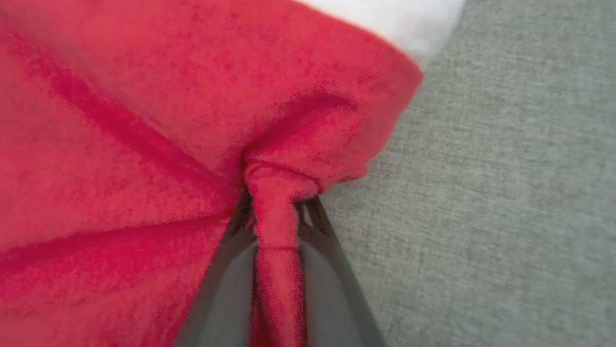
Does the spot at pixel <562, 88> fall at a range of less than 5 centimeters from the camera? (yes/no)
no

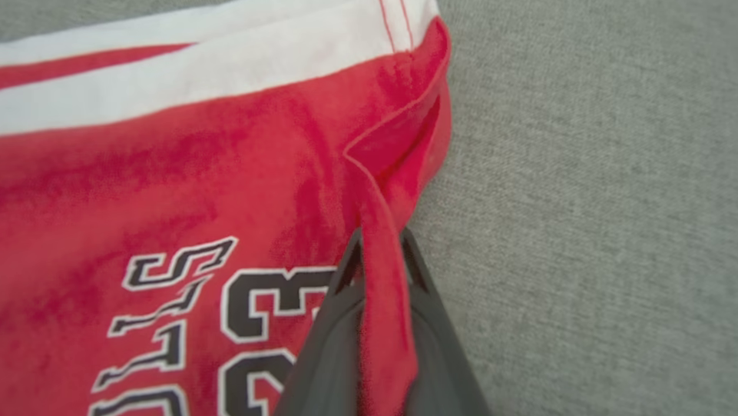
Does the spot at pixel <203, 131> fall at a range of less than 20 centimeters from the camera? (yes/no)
yes

